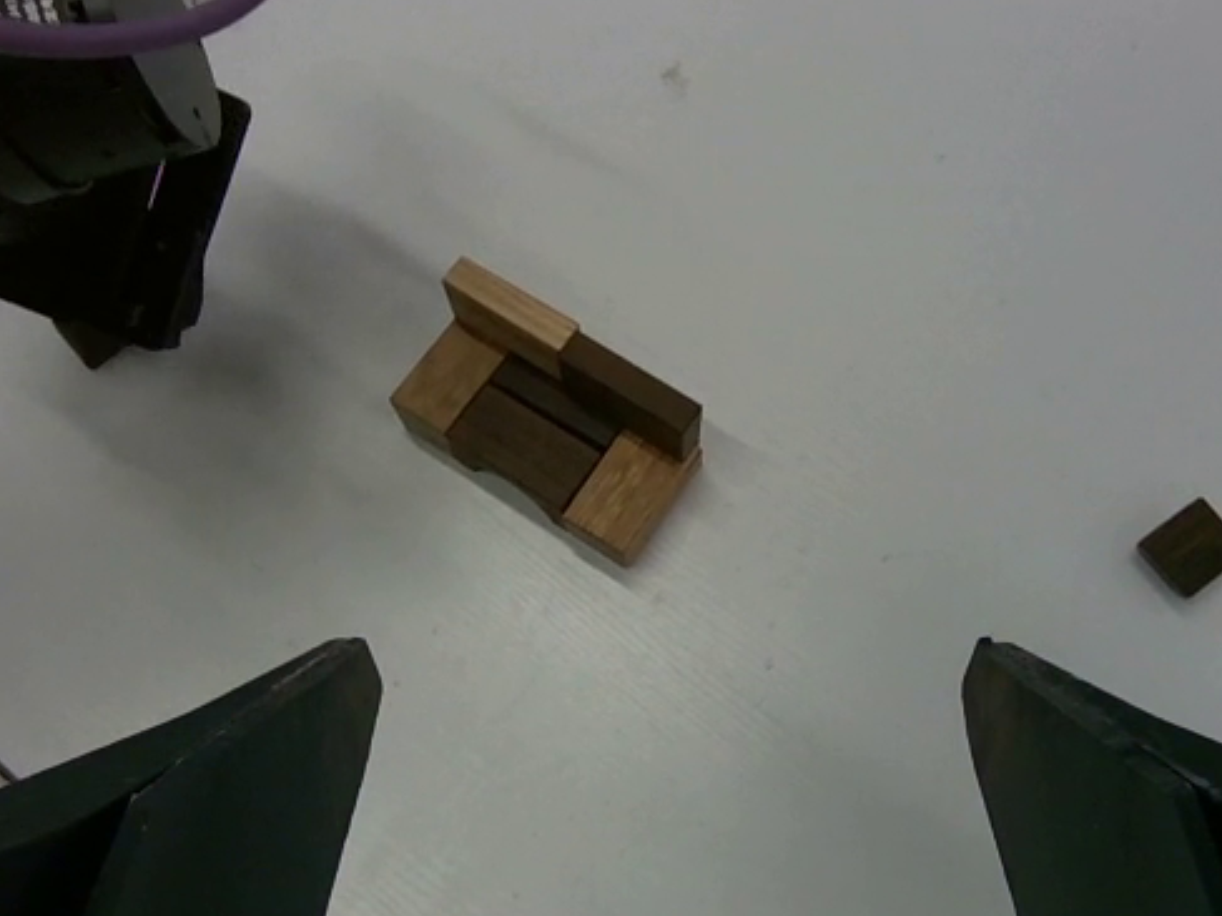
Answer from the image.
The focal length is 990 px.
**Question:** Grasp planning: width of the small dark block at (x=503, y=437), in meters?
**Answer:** 0.029 meters or so.

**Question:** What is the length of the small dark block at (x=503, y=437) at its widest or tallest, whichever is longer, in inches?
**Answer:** I'd say 2.3 inches.

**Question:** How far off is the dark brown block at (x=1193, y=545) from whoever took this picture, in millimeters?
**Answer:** Roughly 405 millimeters.

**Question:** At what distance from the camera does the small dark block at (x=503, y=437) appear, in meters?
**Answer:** Depth: 0.406 meters.

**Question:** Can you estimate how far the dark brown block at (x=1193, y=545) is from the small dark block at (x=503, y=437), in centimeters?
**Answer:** approx 28.7 centimeters

